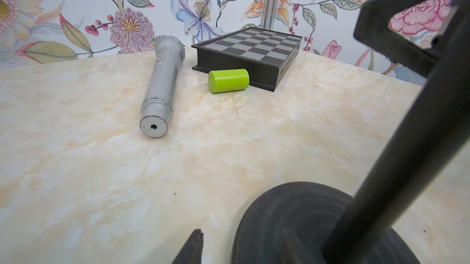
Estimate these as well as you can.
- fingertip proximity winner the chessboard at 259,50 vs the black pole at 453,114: black pole
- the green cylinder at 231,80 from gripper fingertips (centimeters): 22
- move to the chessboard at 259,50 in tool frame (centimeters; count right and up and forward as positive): [3, 5, 33]
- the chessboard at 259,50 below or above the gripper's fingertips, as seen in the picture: above
